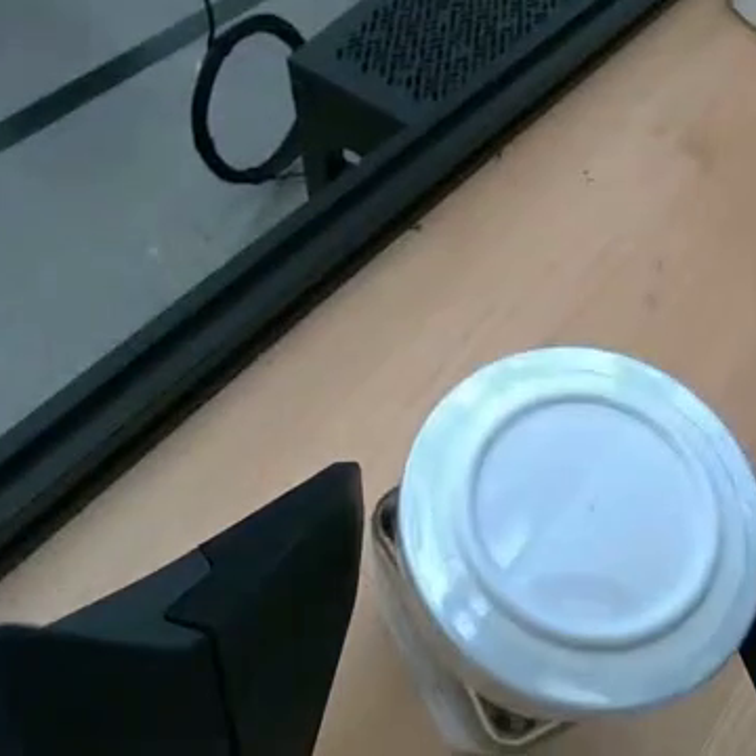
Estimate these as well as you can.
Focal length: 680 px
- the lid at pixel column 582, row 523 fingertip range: 0.035 m.
